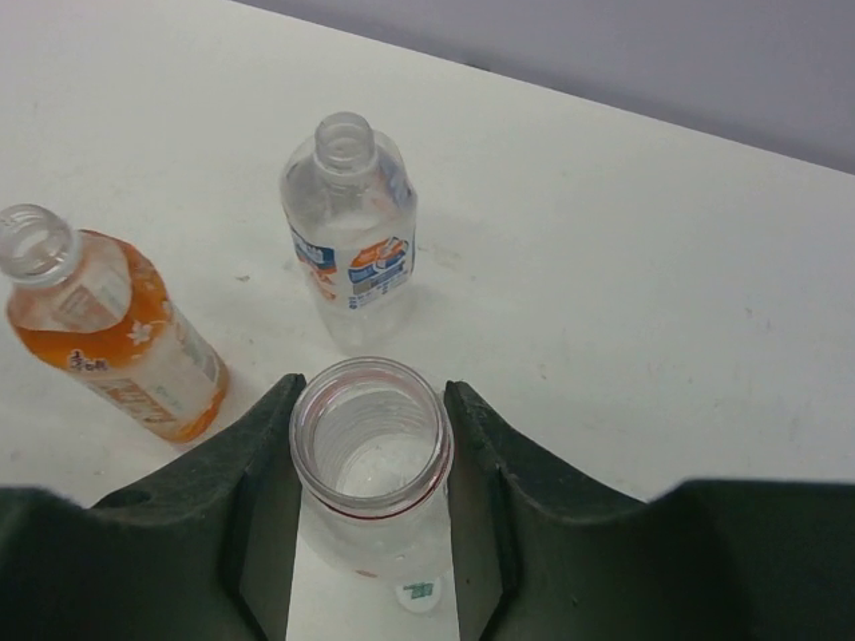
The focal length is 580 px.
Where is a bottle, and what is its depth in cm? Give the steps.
Location: (97, 320)
Edge pixels: (68, 373), (143, 256)
Size in the image = √((143 − 68)² + (373 − 256)²) = 139 px
True size ≈ 6.2 cm
Depth = focal length × true size / size in the image = 580 × 6.2 / 139 = 25.9 cm
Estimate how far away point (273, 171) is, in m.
0.495
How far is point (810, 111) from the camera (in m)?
0.469
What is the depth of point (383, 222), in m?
0.291
